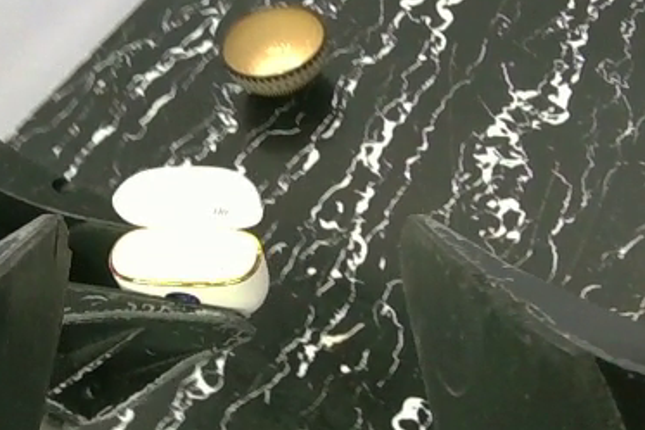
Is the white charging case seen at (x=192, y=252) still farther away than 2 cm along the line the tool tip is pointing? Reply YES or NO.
YES
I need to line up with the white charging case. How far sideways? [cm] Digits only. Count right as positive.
-1.3
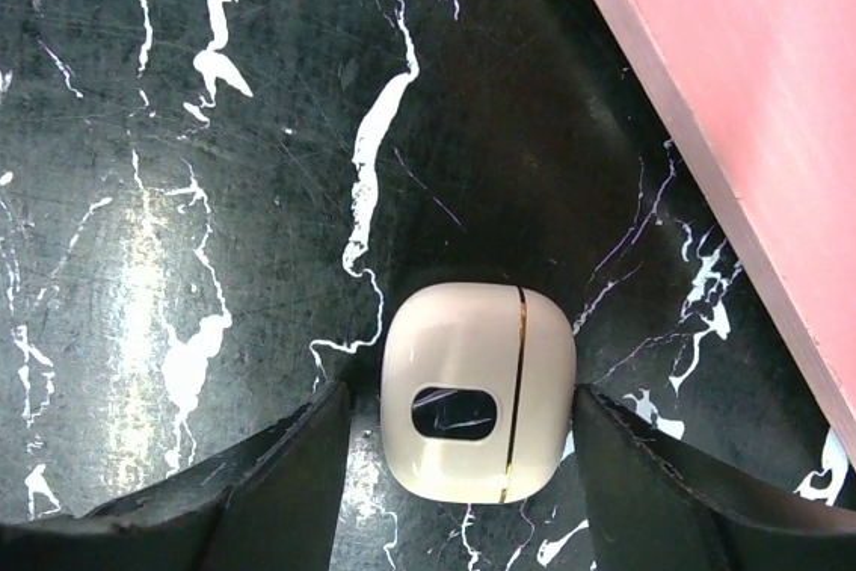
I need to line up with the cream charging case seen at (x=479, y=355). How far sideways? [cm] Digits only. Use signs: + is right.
0.5
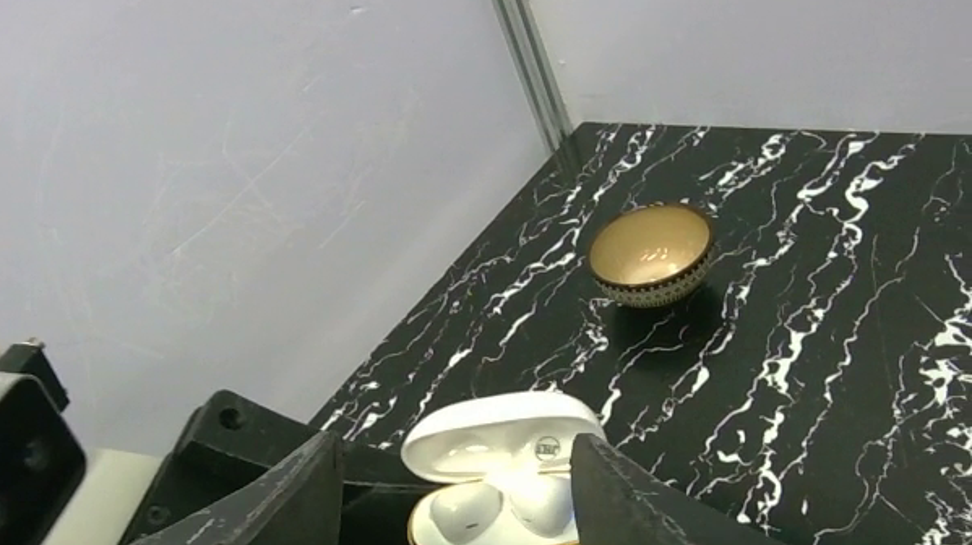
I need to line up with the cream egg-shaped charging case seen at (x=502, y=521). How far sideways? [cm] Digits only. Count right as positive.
1.2
